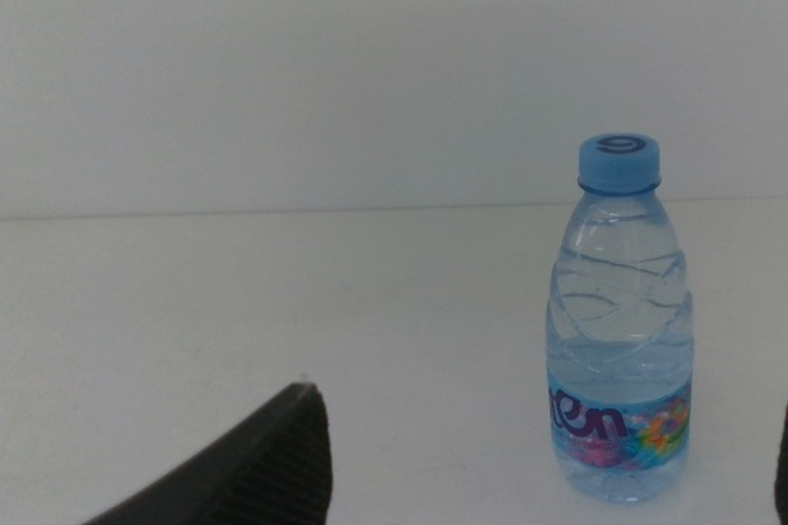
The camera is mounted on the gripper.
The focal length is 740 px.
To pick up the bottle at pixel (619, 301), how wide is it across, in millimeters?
About 59 mm across.

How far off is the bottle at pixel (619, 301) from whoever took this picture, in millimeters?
Estimated at 298 mm.

